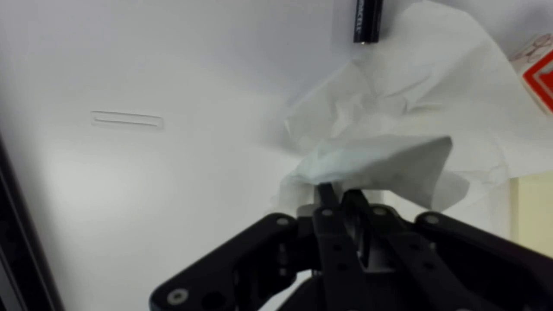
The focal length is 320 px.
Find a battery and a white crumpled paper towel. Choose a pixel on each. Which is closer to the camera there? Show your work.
Battery: pixel (367, 21), depth ≈ 17.7 cm
White crumpled paper towel: pixel (370, 162), depth ≈ 14.2 cm
Depths: 14.2 < 17.7
Closer: white crumpled paper towel
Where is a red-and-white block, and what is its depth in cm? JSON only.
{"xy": [539, 73], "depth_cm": 15.0}
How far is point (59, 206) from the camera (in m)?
0.277
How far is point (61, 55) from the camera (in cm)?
22.7
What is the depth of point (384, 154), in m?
0.139
